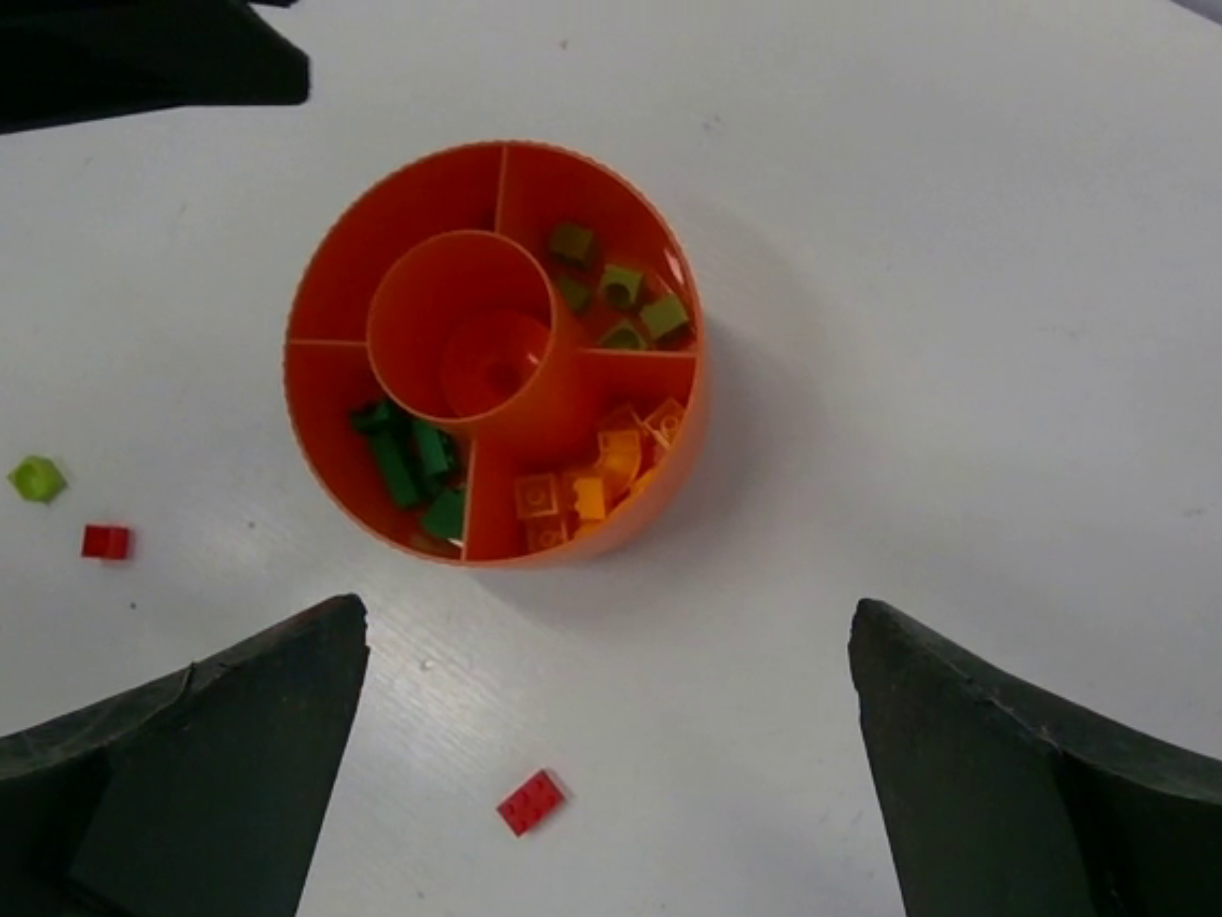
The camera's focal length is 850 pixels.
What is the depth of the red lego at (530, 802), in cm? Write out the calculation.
Actual span ≈ 2.5 cm
Opposite edges: (508, 823), (553, 783)
Span in pixels = √((553 - 508)² + (823 - 783)²) = 60 px
Depth = focal length × actual span / span in pixels = 850 × 2.5 / 60 = 35.4 cm
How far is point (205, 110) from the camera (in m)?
0.423
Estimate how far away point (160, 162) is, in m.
0.423
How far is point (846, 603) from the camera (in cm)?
35.3
